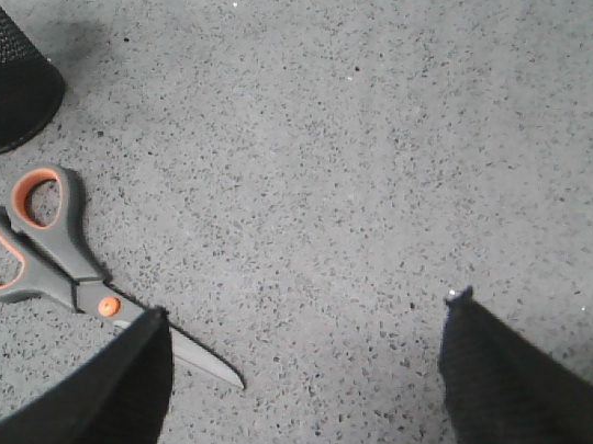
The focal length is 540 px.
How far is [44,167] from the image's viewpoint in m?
0.321

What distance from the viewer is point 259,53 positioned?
349 mm

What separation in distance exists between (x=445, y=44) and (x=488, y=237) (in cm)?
13.0

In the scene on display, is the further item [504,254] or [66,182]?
[66,182]

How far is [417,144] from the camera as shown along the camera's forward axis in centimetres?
29.0

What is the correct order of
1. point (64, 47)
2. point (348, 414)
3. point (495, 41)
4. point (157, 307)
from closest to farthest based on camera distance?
point (348, 414), point (157, 307), point (495, 41), point (64, 47)

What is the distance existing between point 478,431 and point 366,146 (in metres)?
0.215

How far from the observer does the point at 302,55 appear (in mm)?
340

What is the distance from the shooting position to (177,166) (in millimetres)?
318

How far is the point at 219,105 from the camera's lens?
1.095 feet

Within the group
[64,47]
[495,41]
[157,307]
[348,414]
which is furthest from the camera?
[64,47]

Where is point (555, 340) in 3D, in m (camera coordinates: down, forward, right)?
(0.050, 0.231, 0.110)

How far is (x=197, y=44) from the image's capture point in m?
0.365

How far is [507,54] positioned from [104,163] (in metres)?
0.248

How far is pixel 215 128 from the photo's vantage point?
12.83 inches

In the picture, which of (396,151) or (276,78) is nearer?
(396,151)

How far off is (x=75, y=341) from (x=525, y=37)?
299 millimetres

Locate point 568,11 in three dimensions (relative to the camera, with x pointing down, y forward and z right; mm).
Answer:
(-125, 312, 161)

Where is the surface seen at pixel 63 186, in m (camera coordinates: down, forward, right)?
(-0.020, 0.312, -0.133)

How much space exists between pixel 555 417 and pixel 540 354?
0.019 meters

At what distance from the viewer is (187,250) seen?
0.951 ft

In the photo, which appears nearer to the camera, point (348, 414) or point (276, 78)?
point (348, 414)

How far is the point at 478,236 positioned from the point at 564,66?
11.8 cm
